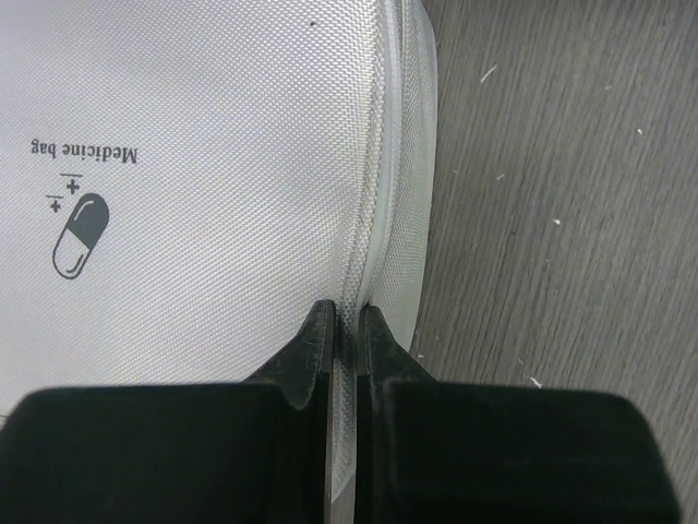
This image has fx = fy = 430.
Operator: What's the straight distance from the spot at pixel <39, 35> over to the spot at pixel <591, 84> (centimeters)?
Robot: Going straight from the spot at pixel <39, 35> to the spot at pixel <591, 84> covers 22.9 cm.
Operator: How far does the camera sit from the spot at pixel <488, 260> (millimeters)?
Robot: The spot at pixel <488, 260> appears at a camera distance of 209 mm.
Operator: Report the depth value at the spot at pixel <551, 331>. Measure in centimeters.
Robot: The estimated depth of the spot at pixel <551, 331> from the camera is 20.2 cm.
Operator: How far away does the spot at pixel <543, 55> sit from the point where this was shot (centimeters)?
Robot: Looking through the camera, the spot at pixel <543, 55> is about 19.1 cm away.
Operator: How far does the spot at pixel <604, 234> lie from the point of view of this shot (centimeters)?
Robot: The spot at pixel <604, 234> sits 19.1 cm from the camera.
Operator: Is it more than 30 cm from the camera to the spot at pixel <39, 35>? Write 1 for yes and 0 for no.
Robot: 0
